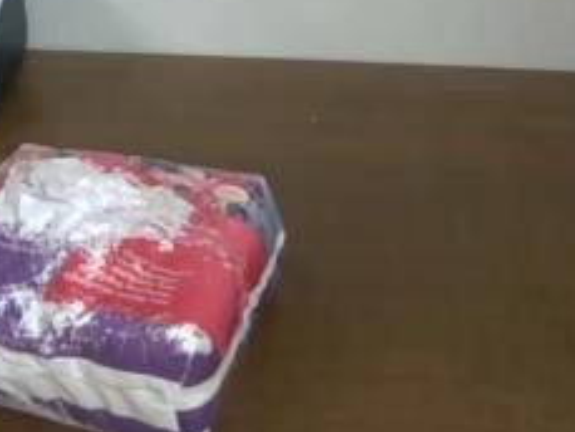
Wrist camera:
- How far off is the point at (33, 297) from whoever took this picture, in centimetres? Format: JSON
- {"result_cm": 29}
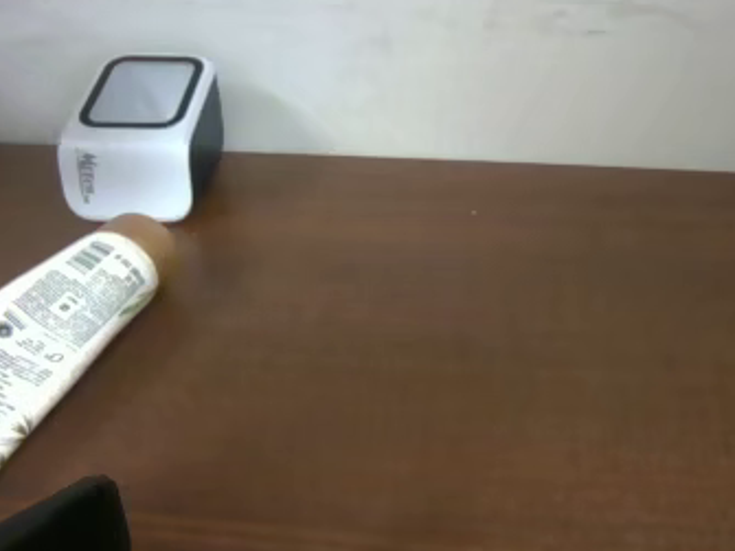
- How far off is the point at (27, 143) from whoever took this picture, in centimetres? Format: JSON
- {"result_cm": 68}
